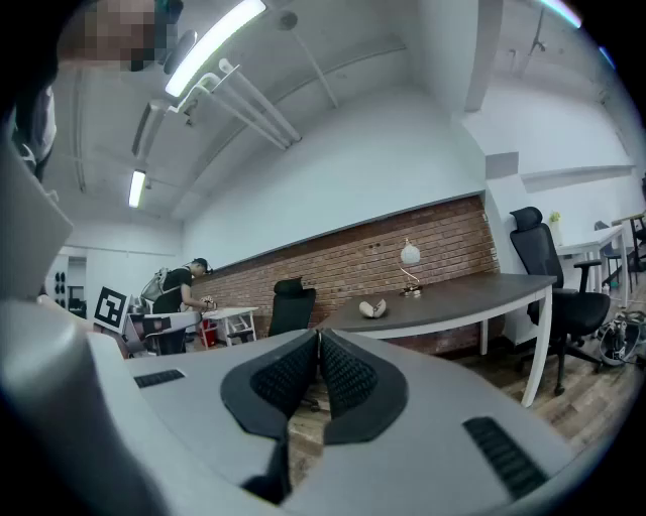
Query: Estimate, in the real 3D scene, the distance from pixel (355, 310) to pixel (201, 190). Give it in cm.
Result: Between pixel (355, 310) and pixel (201, 190), the distance is 380.3 cm.
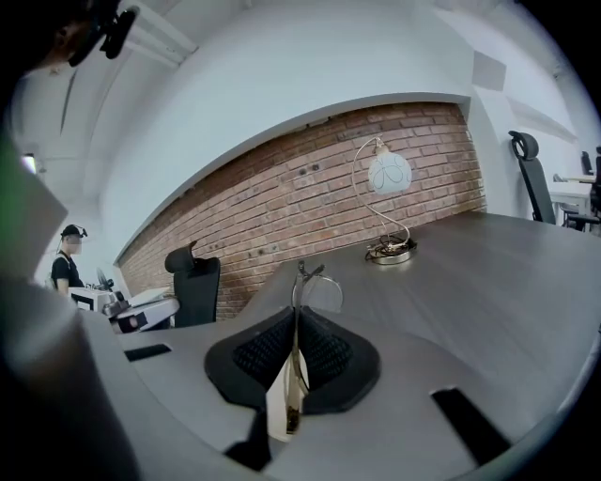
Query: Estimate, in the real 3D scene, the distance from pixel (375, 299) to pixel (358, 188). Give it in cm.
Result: Between pixel (375, 299) and pixel (358, 188), the distance is 56.2 cm.
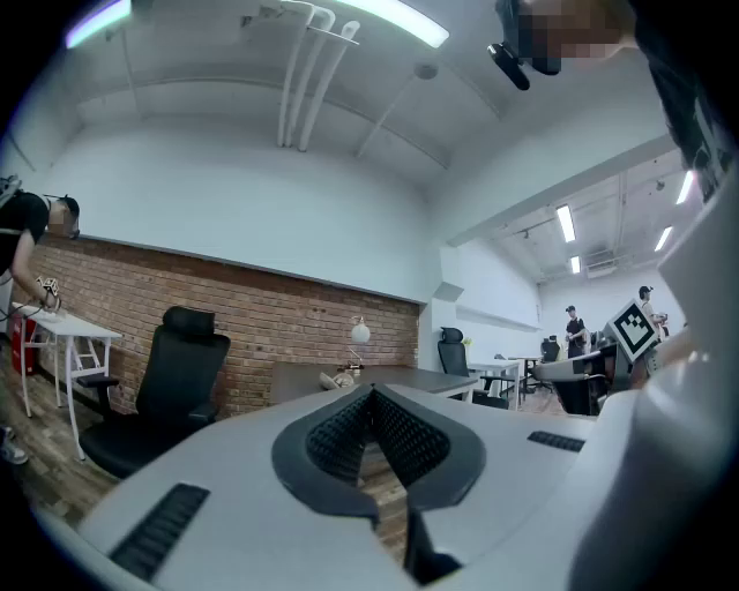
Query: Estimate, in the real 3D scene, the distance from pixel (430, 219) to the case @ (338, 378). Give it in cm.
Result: Between pixel (430, 219) and the case @ (338, 378), the distance is 219.0 cm.
